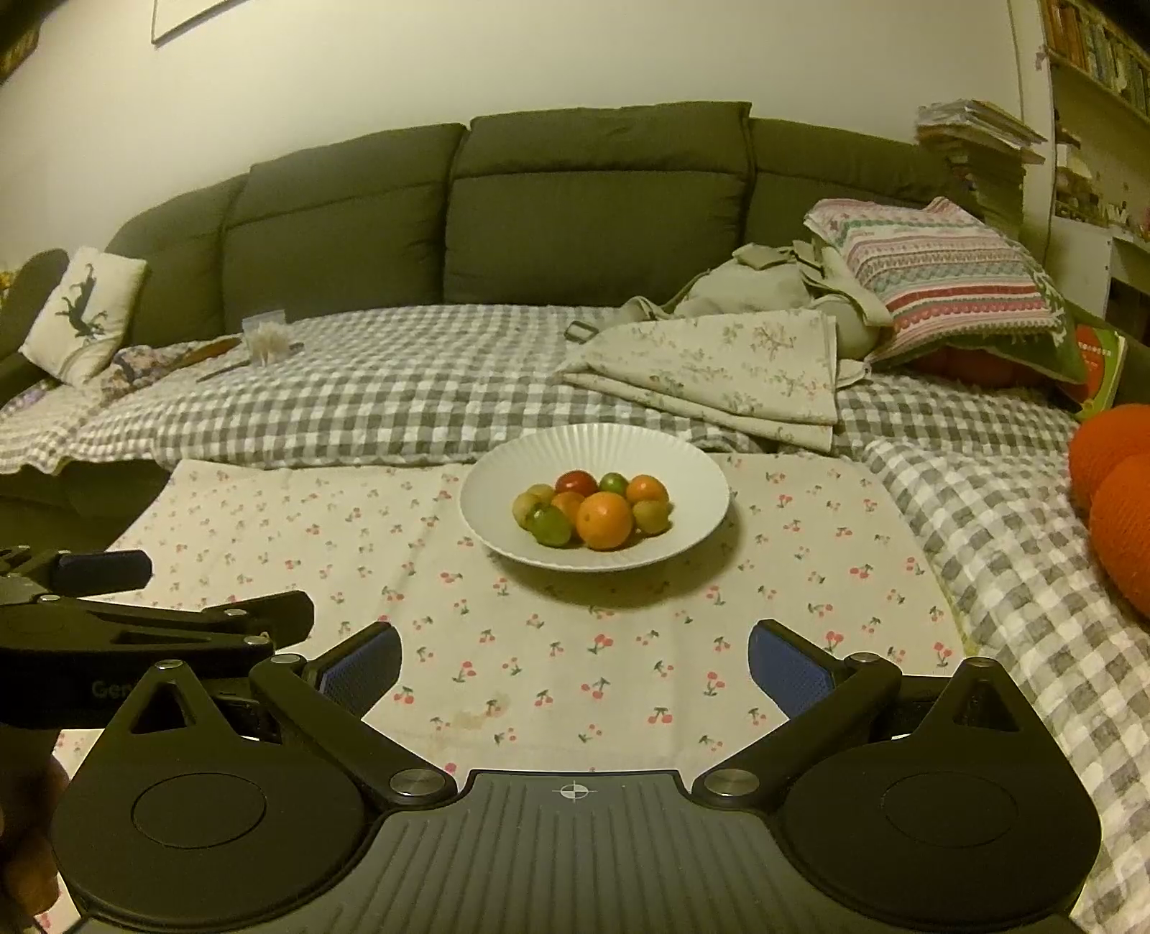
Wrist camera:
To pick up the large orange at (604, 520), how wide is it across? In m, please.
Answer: 0.040
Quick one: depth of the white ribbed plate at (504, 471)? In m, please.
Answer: 0.461
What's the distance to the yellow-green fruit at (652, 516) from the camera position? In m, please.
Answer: 0.388
